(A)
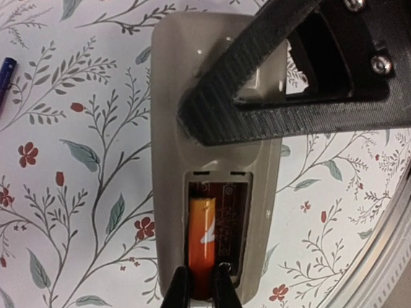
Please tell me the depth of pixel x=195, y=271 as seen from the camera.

Approx. 8.9 cm.

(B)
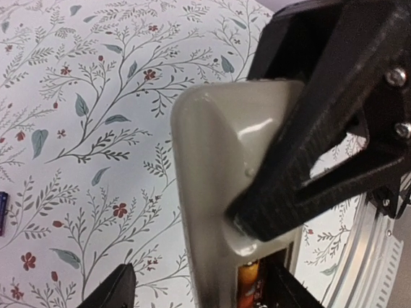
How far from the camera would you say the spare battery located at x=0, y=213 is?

Approx. 17.2 cm.

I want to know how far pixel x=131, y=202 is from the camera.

Approx. 22.1 cm.

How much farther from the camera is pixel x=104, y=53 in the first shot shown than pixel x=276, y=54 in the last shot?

7.0 cm.

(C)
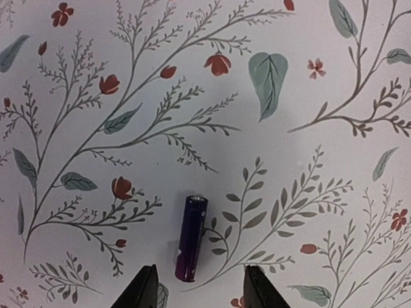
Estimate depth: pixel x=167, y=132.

Approx. 11.6 cm.

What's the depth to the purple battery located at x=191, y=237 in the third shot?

Approx. 10.9 cm.

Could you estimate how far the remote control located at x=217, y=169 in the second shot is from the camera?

Approx. 6.3 cm.

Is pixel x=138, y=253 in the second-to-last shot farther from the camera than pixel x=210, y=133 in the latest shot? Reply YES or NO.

YES.

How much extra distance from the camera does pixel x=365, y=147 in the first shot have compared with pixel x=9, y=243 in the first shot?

Approx. 9.6 cm.

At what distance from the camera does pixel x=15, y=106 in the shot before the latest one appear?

Approx. 22.1 cm.

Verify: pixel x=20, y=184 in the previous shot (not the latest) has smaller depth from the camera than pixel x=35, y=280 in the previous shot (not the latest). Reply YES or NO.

NO.

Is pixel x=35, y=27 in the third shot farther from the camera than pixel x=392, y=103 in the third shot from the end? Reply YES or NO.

YES.

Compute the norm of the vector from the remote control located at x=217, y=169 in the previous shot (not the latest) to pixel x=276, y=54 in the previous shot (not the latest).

Approx. 5.2 cm.

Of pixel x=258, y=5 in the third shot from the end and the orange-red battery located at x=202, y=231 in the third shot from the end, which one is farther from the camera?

Pixel x=258, y=5 in the third shot from the end.

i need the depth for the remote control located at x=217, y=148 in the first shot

Approx. 8.2 cm.

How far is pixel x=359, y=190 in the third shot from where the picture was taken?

Approx. 11.3 cm.

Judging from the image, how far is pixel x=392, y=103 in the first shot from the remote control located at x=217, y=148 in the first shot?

Approx. 6.0 cm.

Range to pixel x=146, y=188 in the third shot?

Approx. 11.8 cm.

